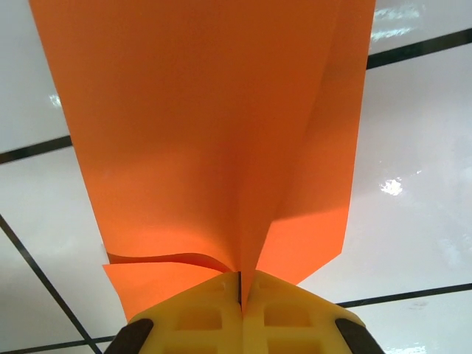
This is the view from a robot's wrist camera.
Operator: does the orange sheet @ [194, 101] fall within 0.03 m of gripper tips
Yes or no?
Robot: no
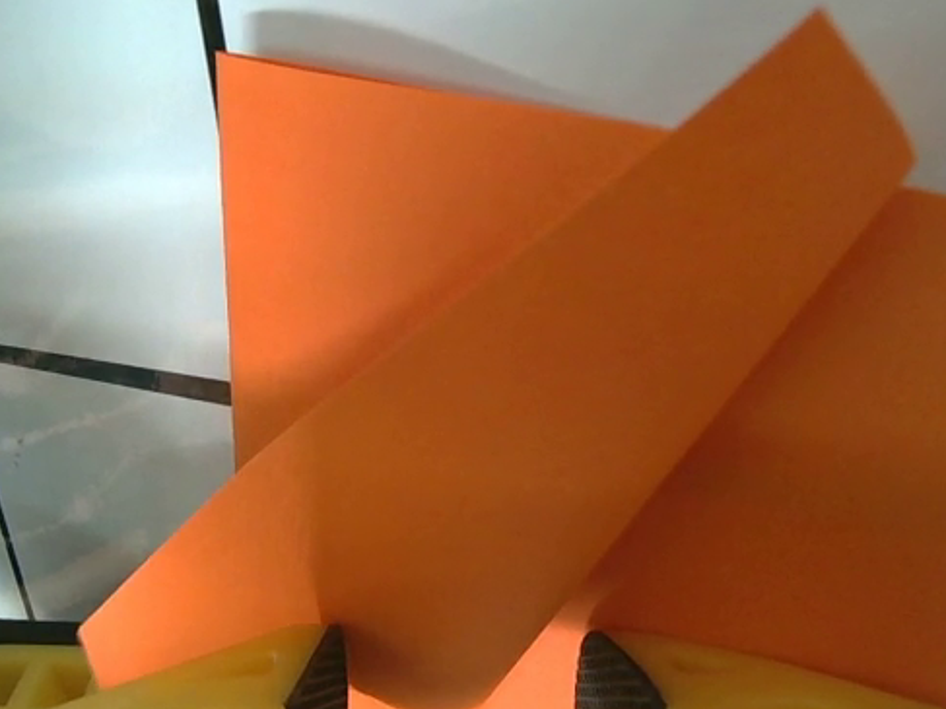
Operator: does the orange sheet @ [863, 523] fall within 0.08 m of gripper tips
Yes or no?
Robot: yes
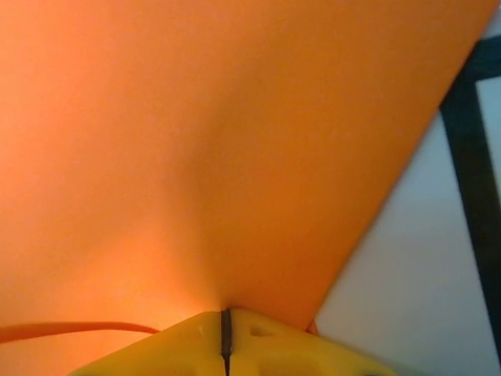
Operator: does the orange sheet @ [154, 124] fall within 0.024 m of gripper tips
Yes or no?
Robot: no
